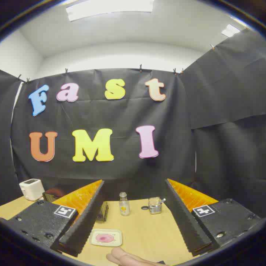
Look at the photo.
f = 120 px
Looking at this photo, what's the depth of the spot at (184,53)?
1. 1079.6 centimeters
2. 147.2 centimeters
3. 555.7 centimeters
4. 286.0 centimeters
2
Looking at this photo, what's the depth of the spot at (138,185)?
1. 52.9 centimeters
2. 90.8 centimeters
2
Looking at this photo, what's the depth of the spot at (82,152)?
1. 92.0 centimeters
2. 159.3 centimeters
1
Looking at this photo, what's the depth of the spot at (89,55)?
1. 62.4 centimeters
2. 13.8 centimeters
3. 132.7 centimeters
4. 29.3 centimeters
3
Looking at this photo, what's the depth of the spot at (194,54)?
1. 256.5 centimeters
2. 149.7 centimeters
2
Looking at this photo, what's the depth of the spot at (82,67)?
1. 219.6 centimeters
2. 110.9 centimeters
2
